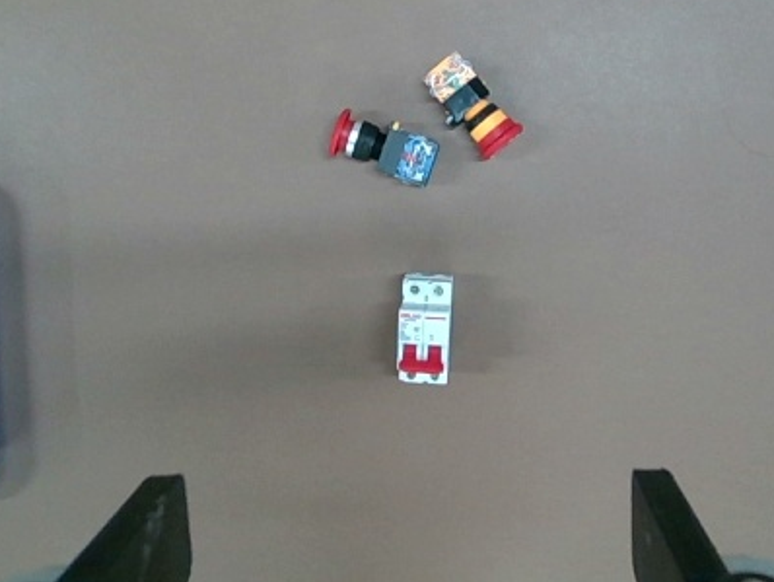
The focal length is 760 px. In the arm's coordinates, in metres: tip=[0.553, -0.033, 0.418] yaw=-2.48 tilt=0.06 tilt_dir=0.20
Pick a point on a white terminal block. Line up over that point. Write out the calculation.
White terminal block: pixel (422, 355)
Spot straight below the gripper: (467, 238)
Error right in the image ≈ -0.031 m
Error up in the image ≈ -0.074 m
Image right, in the arm's axes = (cos(yaw), sin(yaw)) = (cos(-2.48), sin(-2.48)) = (-0.789, -0.614)
Image up, in the arm's axes = (-sin(yaw), cos(yaw)) = (0.614, -0.789)
Move = error right × image right + error up × image up = -0.031 × (-0.789, -0.614) + (-0.074) × (0.614, -0.789) = (-0.021, 0.077) m
Target = tip + move = (0.553, -0.033) + (-0.021, 0.077) = (0.532, 0.044) m
Length of the move = √((-0.021)² + 0.077²) = 0.080 m
Already lined up (within 0.02 m)? 0.080 ≥ 0.02, so no
